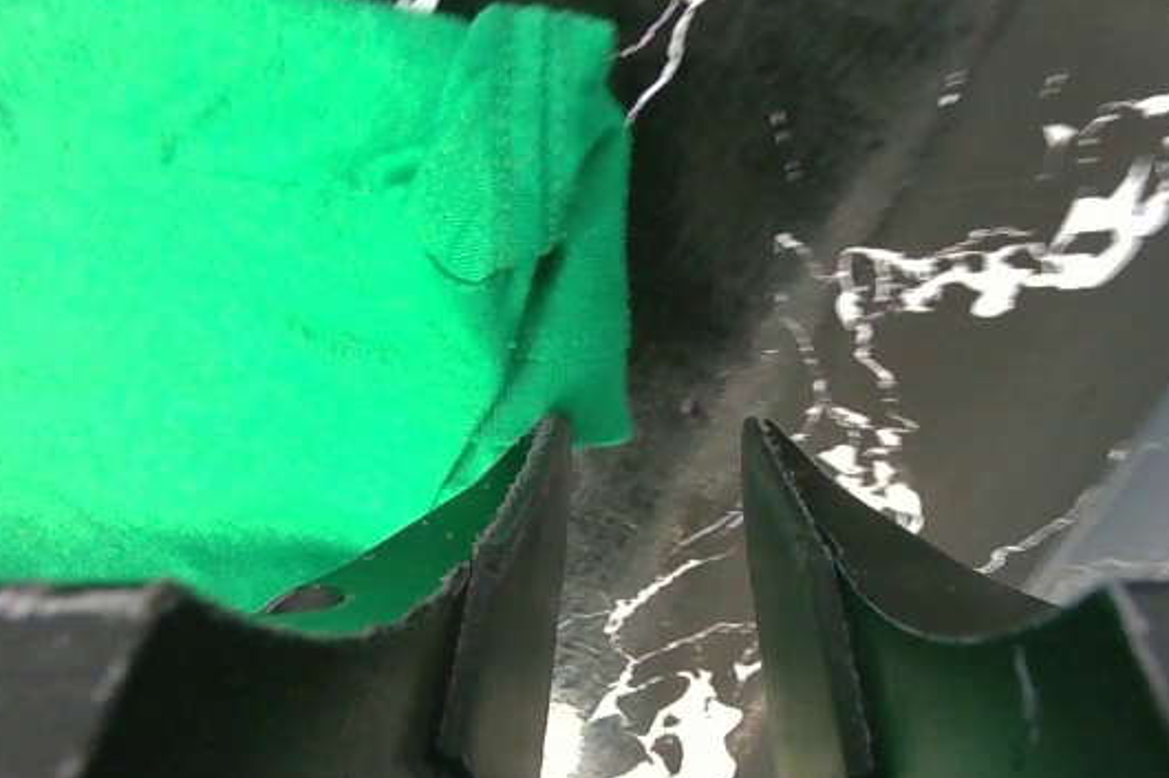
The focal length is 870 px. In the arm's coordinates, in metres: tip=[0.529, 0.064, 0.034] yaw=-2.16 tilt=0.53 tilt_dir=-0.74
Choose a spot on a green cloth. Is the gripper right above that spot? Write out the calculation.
Green cloth: pixel (290, 236)
Spot straight below the gripper: (645, 383)
Error right in the image ≈ -0.060 m
Error up in the image ≈ 0.033 m
Image right, in the arm's axes = (cos(yaw), sin(yaw)) = (cos(-2.16), sin(-2.16)) = (-0.556, -0.831)
Image up, in the arm's axes = (-sin(yaw), cos(yaw)) = (0.831, -0.556)
Move = error right · image right + error up · image up = -0.060 · (-0.556, -0.831) + 0.033 · (0.831, -0.556) = (0.061, 0.032) m
Goal = tip + move = (0.529, 0.064) + (0.061, 0.032) = (0.590, 0.096) m
Distance to move = √(0.061² + 0.032²) = 0.069 m
Lined up (within 0.02 m)? 0.069 ≥ 0.02, so no
